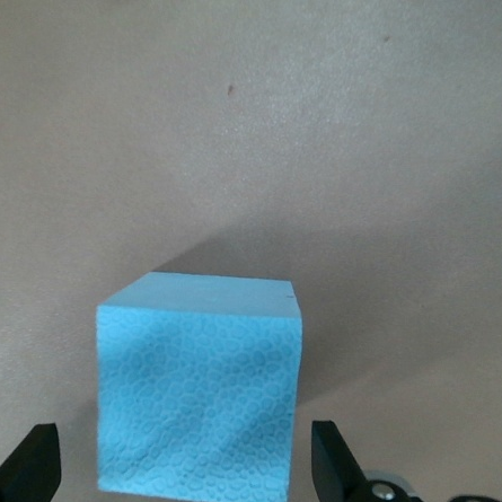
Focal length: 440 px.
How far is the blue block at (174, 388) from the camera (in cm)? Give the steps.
Actual size ≈ 5.5 cm
Opposite edges: (99, 383), (295, 396)
Size in the image = sqrt((295 - 99)^2 + (396 - 383)^2) = 196 px
Depth = focal length * actual size / size in the image = 440 * 5.5 / 196 = 12.3 cm
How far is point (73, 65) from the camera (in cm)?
17.2
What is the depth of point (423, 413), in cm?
18.0
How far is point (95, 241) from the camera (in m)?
0.182
